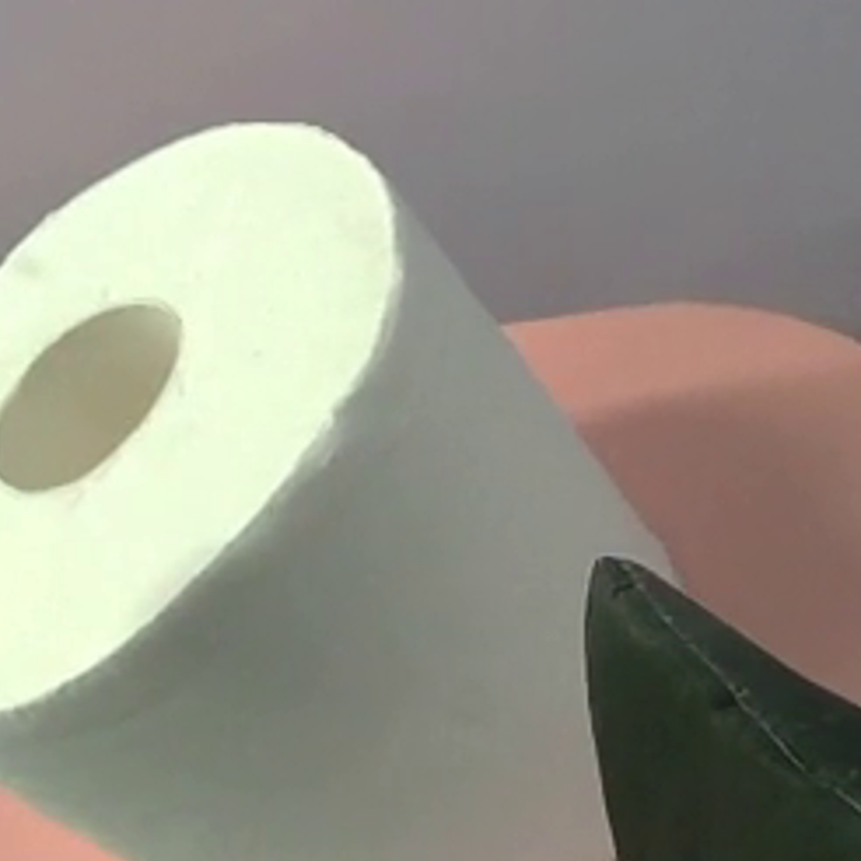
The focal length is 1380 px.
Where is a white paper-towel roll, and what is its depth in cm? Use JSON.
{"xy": [274, 519], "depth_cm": 16.4}
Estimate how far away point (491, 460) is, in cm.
18.2
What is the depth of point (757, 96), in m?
0.334
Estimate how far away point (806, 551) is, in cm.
23.5
